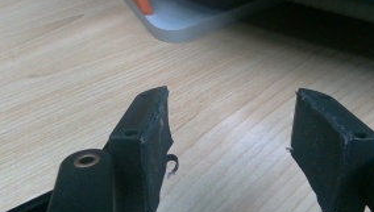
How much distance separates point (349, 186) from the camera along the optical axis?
0.075 meters

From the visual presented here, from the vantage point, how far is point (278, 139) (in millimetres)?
159

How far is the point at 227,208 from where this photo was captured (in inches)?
5.41

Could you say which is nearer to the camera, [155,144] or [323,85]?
[155,144]

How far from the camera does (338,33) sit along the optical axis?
213 millimetres

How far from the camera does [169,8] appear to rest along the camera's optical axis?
230 mm

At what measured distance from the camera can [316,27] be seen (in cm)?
22.0

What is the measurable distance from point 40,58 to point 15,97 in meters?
0.038

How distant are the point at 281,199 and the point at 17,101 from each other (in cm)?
17.1

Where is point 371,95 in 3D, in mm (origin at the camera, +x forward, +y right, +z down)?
(174, 118, -7)

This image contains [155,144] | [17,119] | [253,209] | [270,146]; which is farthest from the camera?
[17,119]

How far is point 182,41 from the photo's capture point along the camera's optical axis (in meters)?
0.216

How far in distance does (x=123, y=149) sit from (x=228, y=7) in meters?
0.186

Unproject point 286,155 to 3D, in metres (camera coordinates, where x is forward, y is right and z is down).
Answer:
(0.152, 0.054, 0.027)

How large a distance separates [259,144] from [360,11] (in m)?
0.091

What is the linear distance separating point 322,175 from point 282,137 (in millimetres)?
77

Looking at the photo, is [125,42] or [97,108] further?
[125,42]

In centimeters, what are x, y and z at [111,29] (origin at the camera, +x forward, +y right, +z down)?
(23.4, -6.1, -6.2)

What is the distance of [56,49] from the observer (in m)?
0.222

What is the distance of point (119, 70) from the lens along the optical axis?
0.203 meters

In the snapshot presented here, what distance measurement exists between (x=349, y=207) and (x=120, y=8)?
0.766 ft

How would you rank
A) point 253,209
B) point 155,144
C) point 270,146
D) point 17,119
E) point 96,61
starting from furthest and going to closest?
point 96,61, point 17,119, point 270,146, point 253,209, point 155,144

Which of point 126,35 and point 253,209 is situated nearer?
point 253,209
